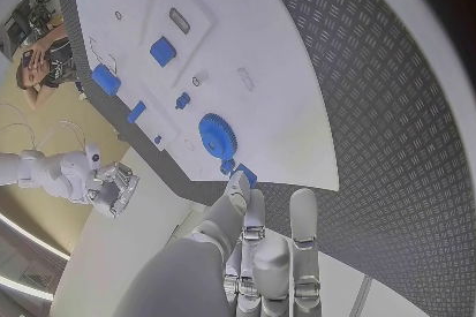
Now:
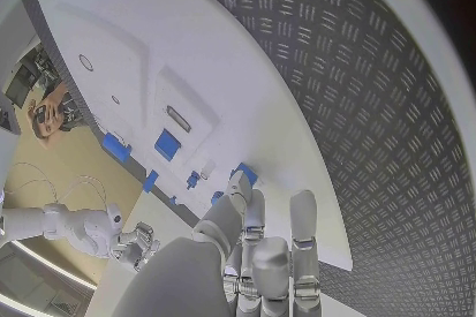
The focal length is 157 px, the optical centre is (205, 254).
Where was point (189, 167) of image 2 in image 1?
[180, 89]
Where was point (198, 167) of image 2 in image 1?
[190, 79]
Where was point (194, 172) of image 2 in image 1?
[184, 93]
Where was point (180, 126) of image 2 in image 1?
[179, 28]
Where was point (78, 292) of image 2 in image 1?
[52, 263]
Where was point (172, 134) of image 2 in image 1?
[169, 40]
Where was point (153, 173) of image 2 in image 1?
[140, 105]
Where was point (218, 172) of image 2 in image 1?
[210, 85]
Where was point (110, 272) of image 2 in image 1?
[85, 239]
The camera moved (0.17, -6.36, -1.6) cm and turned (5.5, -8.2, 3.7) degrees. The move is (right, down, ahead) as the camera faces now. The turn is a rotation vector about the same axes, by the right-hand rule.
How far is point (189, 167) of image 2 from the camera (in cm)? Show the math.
Same point in image 1: (180, 89)
Lens distortion: too large to triangulate
Depth ~ 18.9 cm
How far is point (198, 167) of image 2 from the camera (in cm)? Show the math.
Same point in image 1: (190, 79)
Lens distortion: too large to triangulate
Depth ~ 17.6 cm
